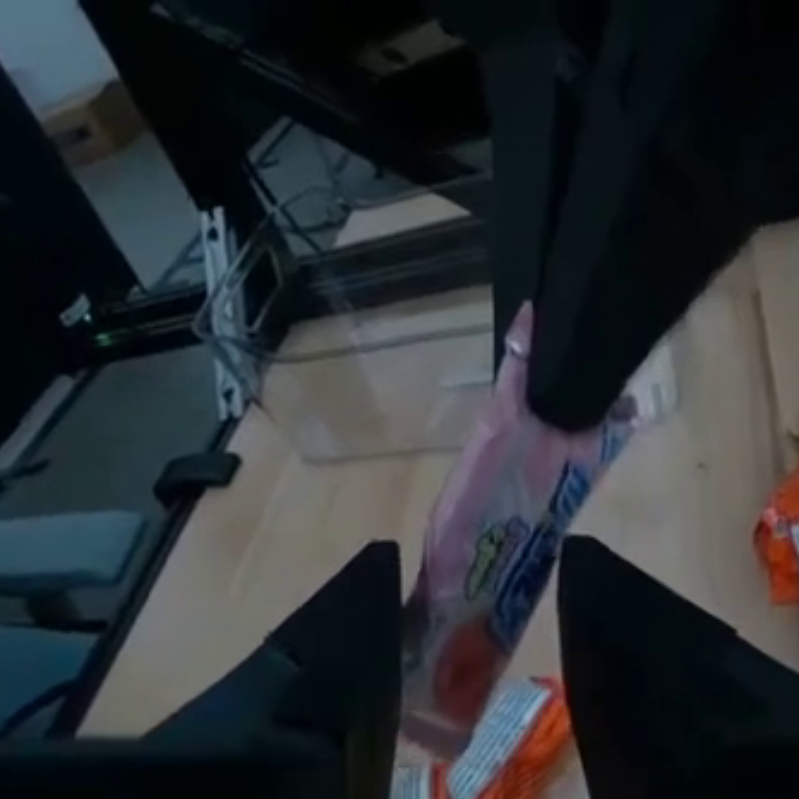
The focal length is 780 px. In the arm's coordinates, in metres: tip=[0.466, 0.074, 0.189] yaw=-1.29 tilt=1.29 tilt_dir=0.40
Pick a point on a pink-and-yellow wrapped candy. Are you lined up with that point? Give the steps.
Pink-and-yellow wrapped candy: at (505, 541)
Going straight down, the gripper lands at: (460, 569)
Gap right in the picture: about 0.006 m
Gap up in the picture: about 0.003 m
Picture right, in the arm's axes = (cos(yaw), sin(yaw)) = (cos(-1.29), sin(-1.29)) = (0.277, -0.961)
Picture up, in the arm's axes = (-sin(yaw), cos(yaw)) = (0.961, 0.277)
Move = gap right * picture right + gap up * picture up = 0.006 * (0.277, -0.961) + 0.003 * (0.961, 0.277) = (0.005, -0.005) m
Target = tip + move = (0.466, 0.074) + (0.005, -0.005) = (0.471, 0.069) m
Length of the move = sqrt(0.005^2 + (-0.005)^2) = 0.007 m
Lined up (within 0.02 m)? 0.007 < 0.02, so yes
